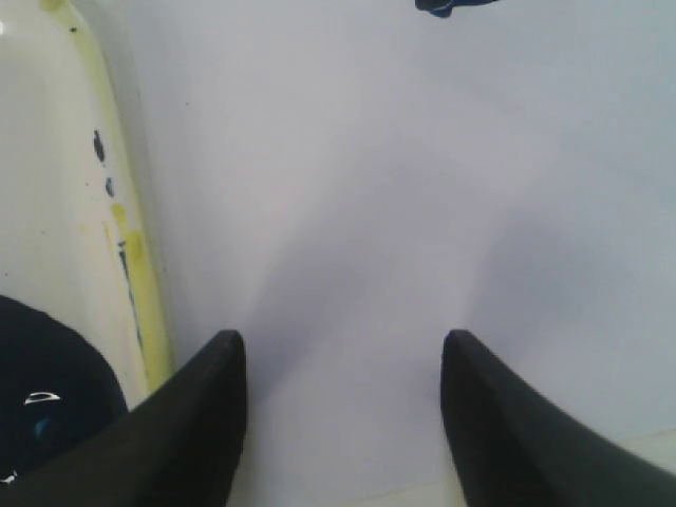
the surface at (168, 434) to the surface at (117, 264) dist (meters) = 0.060
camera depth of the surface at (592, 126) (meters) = 0.142
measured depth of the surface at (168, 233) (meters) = 0.137
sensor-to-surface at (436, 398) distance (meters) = 0.130
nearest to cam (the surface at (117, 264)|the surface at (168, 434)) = surface at (168, 434)
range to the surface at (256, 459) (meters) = 0.128
